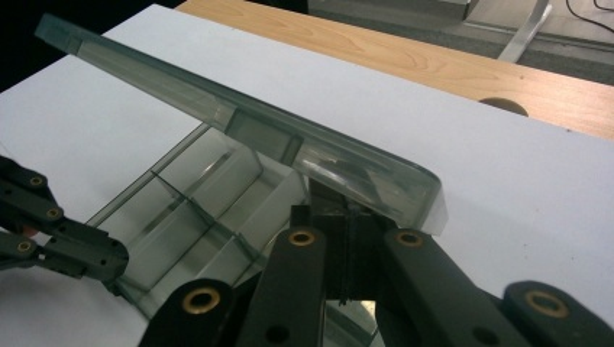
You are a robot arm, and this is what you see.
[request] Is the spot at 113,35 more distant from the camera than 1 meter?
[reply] no
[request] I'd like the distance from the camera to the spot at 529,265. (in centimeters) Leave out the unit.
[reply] 19.7
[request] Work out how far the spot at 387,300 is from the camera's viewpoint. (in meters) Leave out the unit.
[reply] 0.074
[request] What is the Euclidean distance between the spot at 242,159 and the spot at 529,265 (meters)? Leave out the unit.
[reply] 0.207
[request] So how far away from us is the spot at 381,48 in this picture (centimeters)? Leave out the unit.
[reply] 39.2
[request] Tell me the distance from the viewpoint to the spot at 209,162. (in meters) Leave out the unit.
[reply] 0.280
